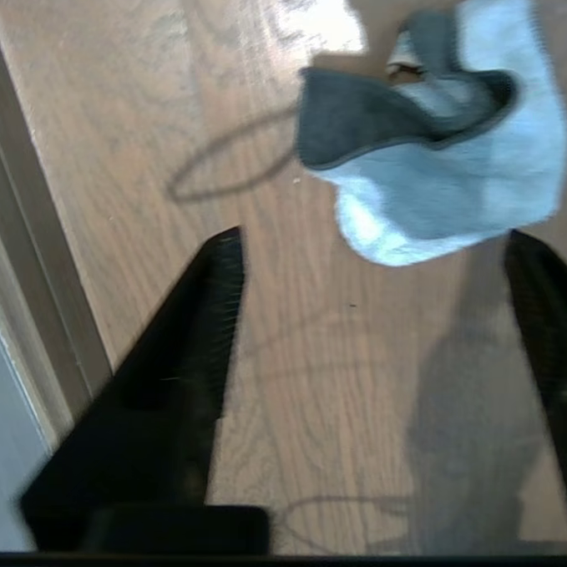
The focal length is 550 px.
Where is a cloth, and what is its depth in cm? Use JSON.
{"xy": [438, 150], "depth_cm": 25.9}
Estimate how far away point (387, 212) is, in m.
0.315
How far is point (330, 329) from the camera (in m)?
0.402
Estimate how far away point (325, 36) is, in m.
0.305
